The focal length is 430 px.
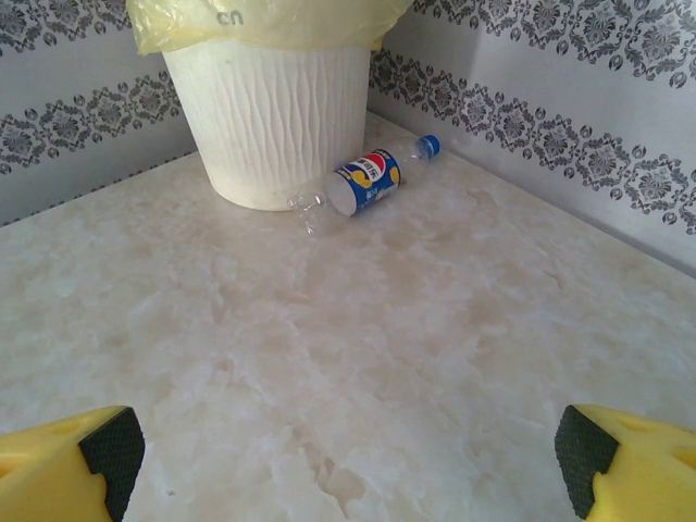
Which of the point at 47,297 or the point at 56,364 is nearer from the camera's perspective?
the point at 56,364

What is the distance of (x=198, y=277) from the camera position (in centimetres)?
47.2

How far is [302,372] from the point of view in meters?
0.39

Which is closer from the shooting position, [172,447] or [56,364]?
[172,447]

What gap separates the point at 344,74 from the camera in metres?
0.46

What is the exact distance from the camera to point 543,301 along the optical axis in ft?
1.45

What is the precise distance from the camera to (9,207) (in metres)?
0.58

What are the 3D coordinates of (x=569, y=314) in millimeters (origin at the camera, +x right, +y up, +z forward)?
(223, -50, 429)

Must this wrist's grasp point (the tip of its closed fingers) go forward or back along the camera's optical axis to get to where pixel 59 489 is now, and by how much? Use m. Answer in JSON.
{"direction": "back", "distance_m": 0.024}

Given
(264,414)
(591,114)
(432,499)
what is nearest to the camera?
(432,499)

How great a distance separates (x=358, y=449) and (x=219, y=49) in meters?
0.38

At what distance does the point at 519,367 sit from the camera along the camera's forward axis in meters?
0.39

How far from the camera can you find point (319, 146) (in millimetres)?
494

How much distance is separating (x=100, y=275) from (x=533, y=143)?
1.797ft

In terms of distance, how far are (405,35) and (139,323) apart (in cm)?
52.8

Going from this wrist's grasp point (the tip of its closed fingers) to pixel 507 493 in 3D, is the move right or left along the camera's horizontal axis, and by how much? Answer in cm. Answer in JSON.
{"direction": "right", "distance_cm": 11.8}

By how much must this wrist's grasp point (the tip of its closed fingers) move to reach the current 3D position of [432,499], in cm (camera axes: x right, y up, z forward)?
(6.1, -13.7, 22.0)

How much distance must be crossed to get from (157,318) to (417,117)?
0.49 metres

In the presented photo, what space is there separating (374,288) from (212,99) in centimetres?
26.1

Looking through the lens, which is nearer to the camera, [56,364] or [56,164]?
[56,364]

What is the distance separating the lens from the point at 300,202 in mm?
523

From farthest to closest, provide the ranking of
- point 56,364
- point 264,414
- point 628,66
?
point 628,66 > point 56,364 > point 264,414

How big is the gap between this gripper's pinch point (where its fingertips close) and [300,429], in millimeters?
279

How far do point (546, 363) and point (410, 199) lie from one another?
268 mm

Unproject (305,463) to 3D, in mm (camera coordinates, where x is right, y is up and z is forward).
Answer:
(-34, -154, 332)

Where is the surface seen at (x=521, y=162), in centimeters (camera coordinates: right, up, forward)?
(23.4, 13.9, 57.5)

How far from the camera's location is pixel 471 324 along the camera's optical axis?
0.42 m
